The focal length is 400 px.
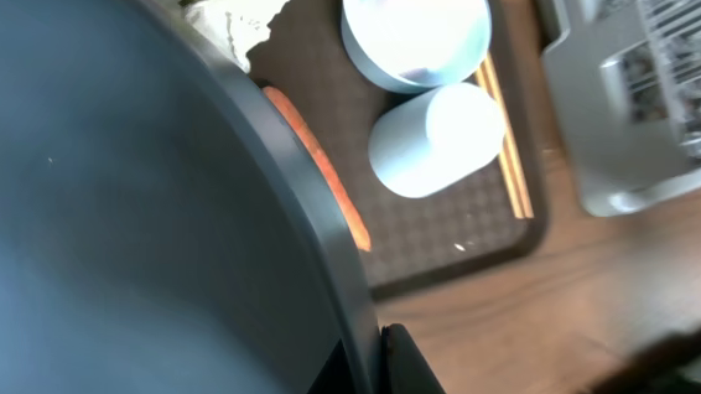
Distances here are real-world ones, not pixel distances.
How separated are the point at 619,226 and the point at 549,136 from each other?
4.71 inches

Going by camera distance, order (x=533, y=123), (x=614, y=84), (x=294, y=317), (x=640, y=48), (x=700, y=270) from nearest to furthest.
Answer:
(x=294, y=317) → (x=640, y=48) → (x=614, y=84) → (x=533, y=123) → (x=700, y=270)

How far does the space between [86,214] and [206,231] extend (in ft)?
0.15

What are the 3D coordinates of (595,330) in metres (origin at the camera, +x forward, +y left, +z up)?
(0.365, -0.232, -0.126)

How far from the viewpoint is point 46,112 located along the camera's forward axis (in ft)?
0.39

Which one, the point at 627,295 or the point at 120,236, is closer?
the point at 120,236

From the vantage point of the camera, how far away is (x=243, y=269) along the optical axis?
0.11 metres

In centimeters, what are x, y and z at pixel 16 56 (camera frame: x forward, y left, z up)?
(11.2, 8.9, 3.7)

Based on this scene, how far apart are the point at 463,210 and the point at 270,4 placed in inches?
8.57

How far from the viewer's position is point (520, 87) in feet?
1.21

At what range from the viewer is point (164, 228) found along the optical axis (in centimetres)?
12.0

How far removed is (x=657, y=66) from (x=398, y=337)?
0.34m

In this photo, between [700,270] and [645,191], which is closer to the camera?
[645,191]

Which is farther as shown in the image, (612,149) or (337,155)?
(612,149)

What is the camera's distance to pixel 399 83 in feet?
0.95

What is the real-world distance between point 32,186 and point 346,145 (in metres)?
0.21

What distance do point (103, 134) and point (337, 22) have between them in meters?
0.24

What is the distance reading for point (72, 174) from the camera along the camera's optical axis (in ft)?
0.41

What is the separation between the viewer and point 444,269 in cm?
32.6

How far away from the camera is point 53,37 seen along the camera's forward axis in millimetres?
106

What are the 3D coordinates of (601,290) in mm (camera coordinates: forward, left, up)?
(372, -242, -90)

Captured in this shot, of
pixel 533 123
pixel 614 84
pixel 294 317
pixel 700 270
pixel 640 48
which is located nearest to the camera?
pixel 294 317

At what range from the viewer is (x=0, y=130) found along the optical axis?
0.406 feet
